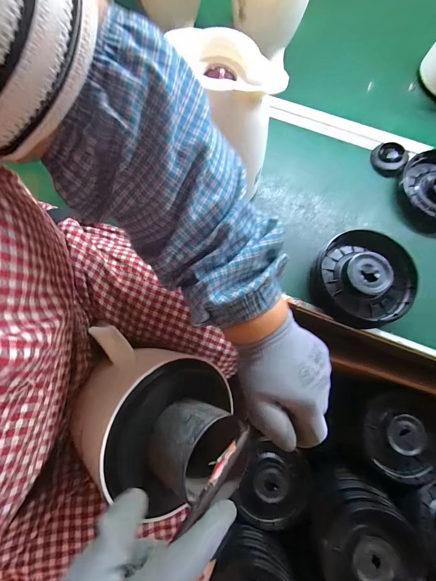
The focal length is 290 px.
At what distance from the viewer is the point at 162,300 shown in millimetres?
341

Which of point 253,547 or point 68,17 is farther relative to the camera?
point 253,547

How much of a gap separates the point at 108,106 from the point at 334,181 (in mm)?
448

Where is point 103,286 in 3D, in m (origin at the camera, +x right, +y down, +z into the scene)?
(-0.131, -0.004, 0.331)

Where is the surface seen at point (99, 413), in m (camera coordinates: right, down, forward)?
(-0.121, 0.125, 0.294)

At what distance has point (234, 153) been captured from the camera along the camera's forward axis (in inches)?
9.11

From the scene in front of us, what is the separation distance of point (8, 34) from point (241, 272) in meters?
0.169

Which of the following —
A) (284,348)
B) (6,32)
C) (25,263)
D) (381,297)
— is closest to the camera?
(6,32)

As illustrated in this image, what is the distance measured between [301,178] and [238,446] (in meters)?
0.440

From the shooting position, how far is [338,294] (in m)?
0.419

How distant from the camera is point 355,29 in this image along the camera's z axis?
632 millimetres

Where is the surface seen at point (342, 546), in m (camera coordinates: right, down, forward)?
(0.182, 0.375, 0.422)

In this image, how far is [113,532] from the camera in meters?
0.178

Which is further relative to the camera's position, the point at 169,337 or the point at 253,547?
the point at 253,547

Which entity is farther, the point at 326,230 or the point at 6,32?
the point at 326,230

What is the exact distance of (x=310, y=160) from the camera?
1.687ft

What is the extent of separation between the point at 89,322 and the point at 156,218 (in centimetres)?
18.6

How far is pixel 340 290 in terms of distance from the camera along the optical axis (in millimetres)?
423

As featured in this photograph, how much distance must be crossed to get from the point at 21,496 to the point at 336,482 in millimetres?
464

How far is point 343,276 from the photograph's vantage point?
17.03 inches

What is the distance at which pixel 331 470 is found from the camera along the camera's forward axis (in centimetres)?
49.2

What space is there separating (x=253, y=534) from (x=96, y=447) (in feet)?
1.133

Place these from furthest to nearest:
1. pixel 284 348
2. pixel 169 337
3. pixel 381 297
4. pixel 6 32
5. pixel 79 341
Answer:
pixel 381 297, pixel 169 337, pixel 79 341, pixel 284 348, pixel 6 32
